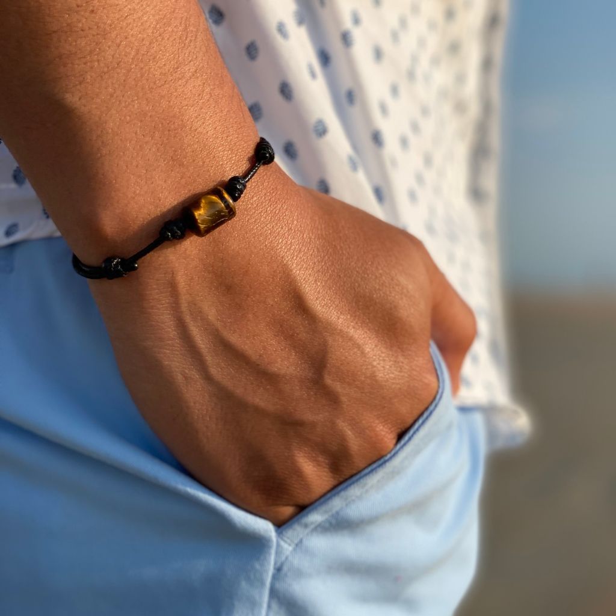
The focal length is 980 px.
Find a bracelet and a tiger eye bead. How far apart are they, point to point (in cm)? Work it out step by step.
Bracelet: at (189, 220), depth ≈ 28.6 cm
Tiger eye bead: at (209, 211), depth ≈ 28.7 cm
Offset in the image plane ≈ 0.6 cm
Depth offset = 28.7 - 28.6 = 0.1 cm
Straight-line distance = sqrt(offset in the image plane^2 + depth offset^2) = sqrt(0.6^2 + 0.1^2) = 0.6 cm
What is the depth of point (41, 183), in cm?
28.3
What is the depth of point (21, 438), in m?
0.308
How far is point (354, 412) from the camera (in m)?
0.320
